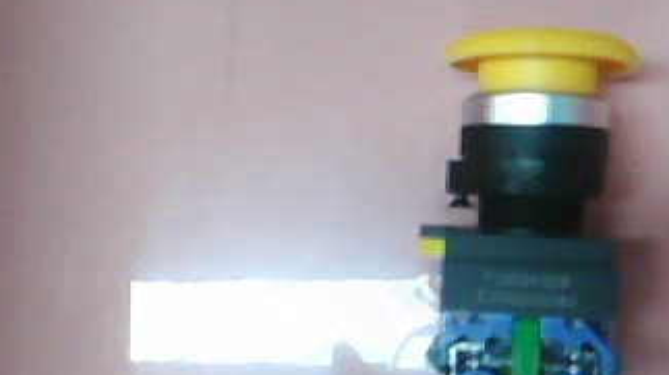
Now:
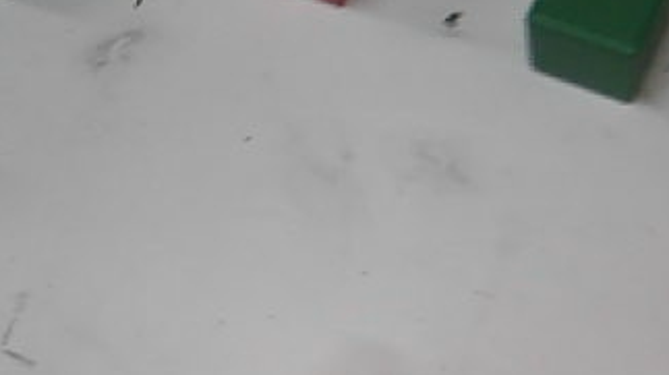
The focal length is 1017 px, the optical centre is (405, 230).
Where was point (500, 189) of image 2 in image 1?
out of view
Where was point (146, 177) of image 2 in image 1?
out of view
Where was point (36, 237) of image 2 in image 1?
out of view
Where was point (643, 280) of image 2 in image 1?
out of view
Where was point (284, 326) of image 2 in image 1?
out of view
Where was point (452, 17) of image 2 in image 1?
out of view
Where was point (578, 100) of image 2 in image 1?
out of view
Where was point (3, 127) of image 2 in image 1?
out of view
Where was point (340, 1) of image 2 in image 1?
out of view
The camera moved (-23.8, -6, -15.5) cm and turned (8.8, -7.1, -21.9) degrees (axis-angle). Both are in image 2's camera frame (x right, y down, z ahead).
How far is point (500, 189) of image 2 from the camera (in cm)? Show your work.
In image 1: out of view, so can't triangulate
Depth by eye ≈ 44.6 cm
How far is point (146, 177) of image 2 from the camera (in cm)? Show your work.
In image 1: out of view, so can't triangulate
Depth by eye ≈ 47.4 cm
